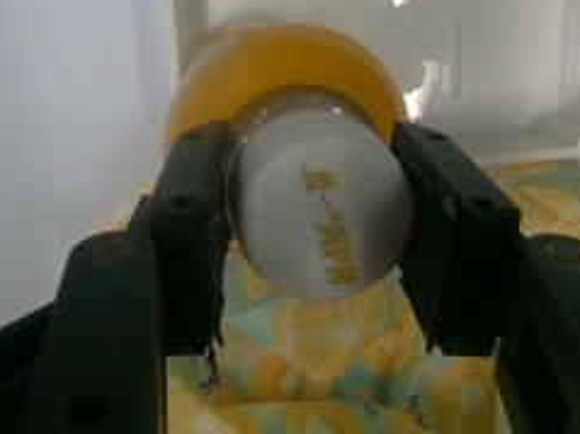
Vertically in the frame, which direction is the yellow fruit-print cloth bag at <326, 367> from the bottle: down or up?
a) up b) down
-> b
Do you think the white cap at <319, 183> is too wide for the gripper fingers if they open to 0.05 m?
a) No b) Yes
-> a
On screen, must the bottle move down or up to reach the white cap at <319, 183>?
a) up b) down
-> b
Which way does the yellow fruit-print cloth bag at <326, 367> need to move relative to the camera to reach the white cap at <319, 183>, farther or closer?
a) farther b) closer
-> b
